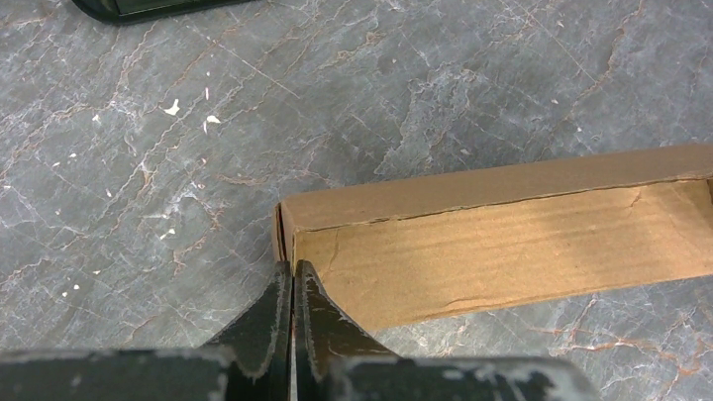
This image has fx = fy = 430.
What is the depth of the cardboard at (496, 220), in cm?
16.5
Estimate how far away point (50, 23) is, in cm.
26.5
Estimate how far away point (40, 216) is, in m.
0.245
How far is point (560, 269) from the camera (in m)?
0.160
